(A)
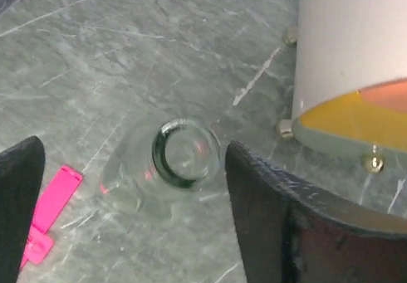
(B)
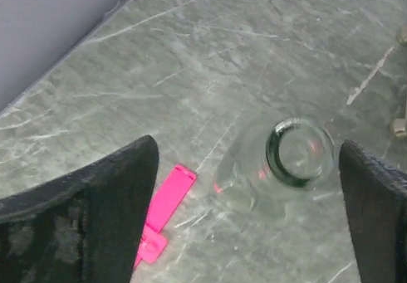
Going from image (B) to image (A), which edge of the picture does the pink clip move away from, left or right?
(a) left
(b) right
b

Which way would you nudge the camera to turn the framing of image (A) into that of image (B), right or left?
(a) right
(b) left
b

